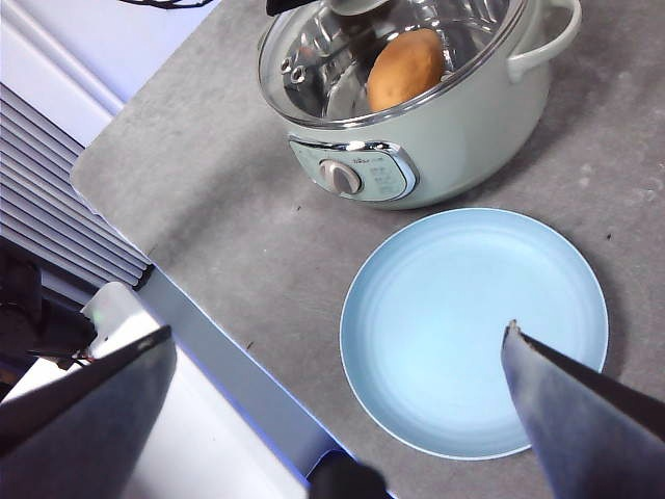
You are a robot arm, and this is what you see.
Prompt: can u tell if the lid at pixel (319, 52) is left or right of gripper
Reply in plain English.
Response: Relative to the gripper, the lid at pixel (319, 52) is on the left.

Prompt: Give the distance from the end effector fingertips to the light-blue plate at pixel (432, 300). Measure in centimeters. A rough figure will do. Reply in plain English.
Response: Measured at the fingertips, my distance to the light-blue plate at pixel (432, 300) is 28 centimeters.

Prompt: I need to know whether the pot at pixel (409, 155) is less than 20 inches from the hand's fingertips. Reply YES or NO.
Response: YES

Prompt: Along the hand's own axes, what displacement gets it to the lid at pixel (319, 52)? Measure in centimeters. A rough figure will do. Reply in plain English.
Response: In the tool frame, the offset from the fingertips to the lid at pixel (319, 52) is 2 centimeters left, 8 centimeters up and 39 centimeters forward.

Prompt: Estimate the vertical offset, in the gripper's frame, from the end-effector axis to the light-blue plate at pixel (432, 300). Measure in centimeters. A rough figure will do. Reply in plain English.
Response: The up/down move of the end effector in its own frame that lines it up with the light-blue plate at pixel (432, 300) is 11 centimeters down.

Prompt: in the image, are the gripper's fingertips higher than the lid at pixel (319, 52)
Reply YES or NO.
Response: NO.

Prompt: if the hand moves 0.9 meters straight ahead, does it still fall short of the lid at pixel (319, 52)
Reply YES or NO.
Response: NO

